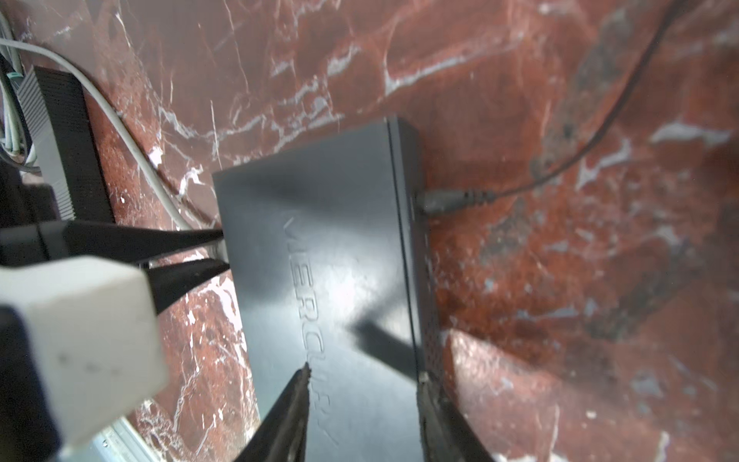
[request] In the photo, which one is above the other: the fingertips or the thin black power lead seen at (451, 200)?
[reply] the thin black power lead seen at (451, 200)
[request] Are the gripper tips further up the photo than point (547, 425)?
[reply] yes
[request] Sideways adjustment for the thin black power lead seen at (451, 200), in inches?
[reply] right by 1.3
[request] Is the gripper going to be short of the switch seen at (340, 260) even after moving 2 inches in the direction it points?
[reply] no
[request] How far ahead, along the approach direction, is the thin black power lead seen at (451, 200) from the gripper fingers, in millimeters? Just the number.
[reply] 26
